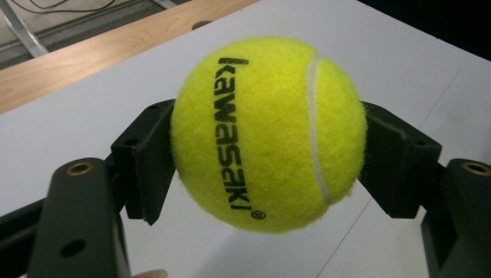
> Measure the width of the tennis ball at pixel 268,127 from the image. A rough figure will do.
Approximately 6 centimetres
